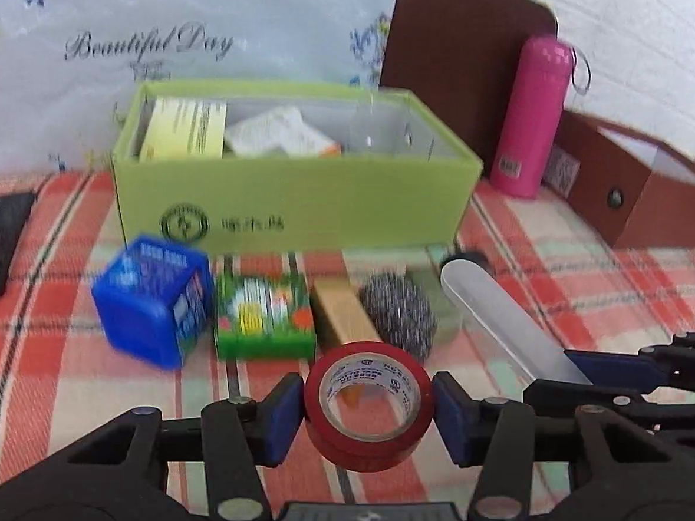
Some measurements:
Operator: If the blue cube at <153, 297> were shoved to the left across the picture, would it head toward the edge or the middle? Return JSON.
Robot: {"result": "the edge"}
Operator: A lid slides in horizontally and hides the blue cube at <153, 297> only after hiding the red tape roll. From which side of the image does it enter: right or left? Return JSON.
Robot: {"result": "right"}
Operator: Which way do you tap the green packet at <264, 316>, left or right in this view, to open the gap between it and the red tape roll? Return JSON.
Robot: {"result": "left"}
Operator: If only a small saucer is free to put one down on, which would fit on it less easily, the green box at <402, 185> or the green packet at <264, 316>? Return JSON.
Robot: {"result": "the green box"}
Operator: Someone mistakenly called the smaller of these two the bigger one. Which did they call bigger, the green box at <402, 185> or the red tape roll? Return JSON.
Robot: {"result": "the red tape roll"}
